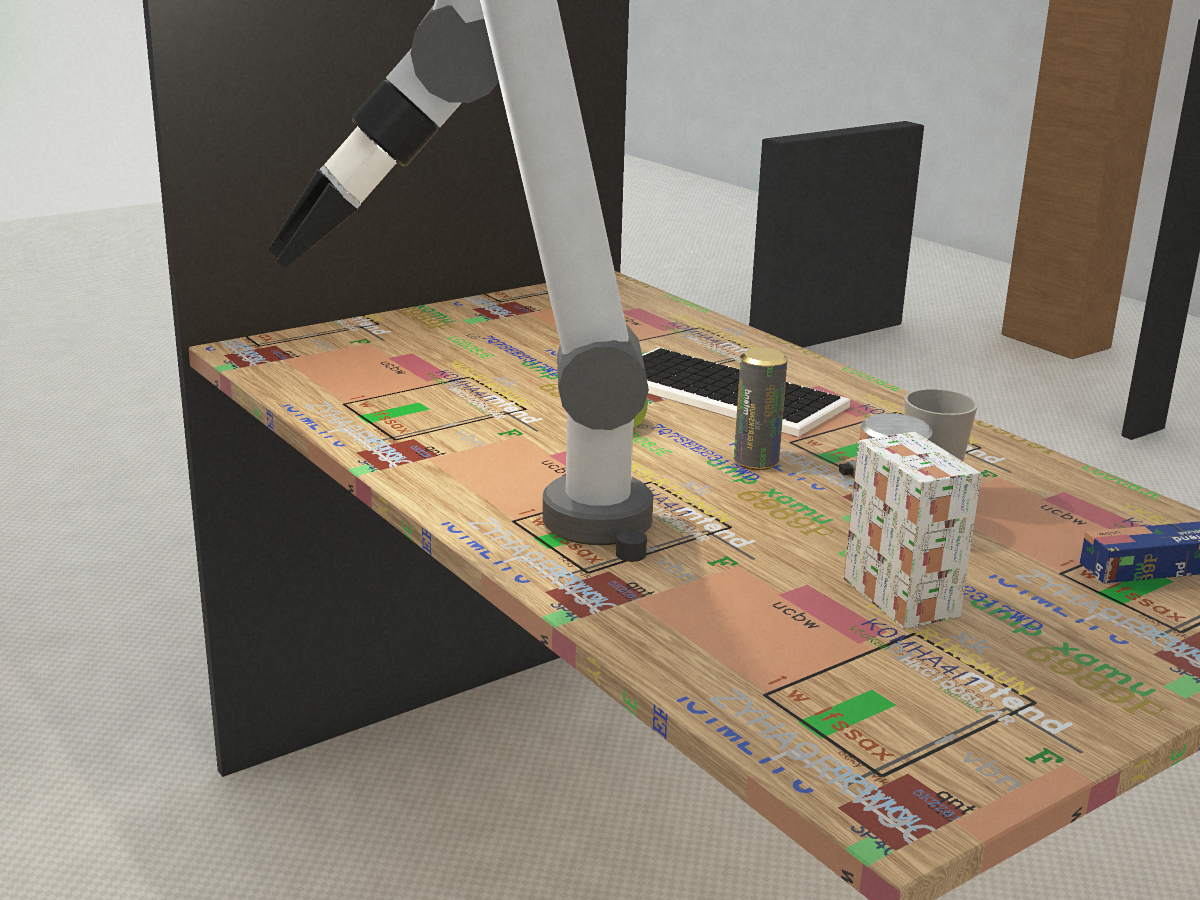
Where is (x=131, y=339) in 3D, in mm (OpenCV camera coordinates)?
(-1371, -323, 4163)

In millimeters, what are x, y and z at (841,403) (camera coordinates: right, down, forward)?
(307, -59, 1811)

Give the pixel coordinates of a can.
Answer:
(760, 408)

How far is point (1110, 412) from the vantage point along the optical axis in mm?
3827

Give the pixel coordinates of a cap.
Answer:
(631,545)

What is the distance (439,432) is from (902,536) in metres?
0.641

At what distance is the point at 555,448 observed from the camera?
1687mm

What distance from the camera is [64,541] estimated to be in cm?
298.7

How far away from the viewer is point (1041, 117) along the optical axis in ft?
13.514

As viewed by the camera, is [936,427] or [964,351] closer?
[936,427]

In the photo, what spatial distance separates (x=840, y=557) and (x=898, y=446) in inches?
6.49

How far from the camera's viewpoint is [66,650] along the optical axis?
2595mm

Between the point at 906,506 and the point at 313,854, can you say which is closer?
the point at 906,506

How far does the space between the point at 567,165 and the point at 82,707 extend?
156.3 centimetres

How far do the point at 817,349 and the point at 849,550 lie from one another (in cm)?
290.7

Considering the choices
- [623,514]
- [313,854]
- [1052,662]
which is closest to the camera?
[1052,662]

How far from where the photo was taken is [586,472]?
57.22 inches

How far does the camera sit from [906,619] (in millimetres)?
1315

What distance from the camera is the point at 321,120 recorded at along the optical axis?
78.10 inches
